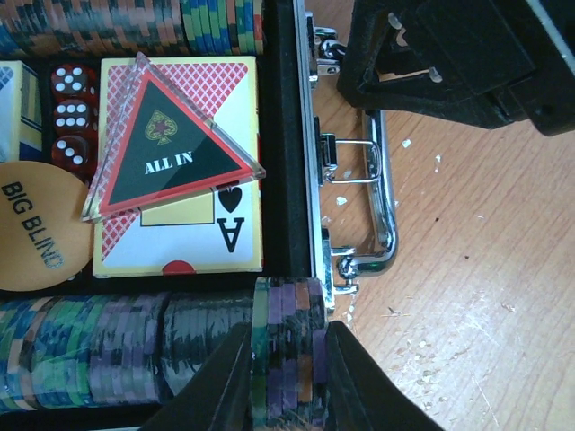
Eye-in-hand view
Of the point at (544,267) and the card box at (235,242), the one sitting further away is the point at (544,267).
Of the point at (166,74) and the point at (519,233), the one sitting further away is the point at (519,233).
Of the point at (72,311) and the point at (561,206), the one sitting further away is the point at (561,206).
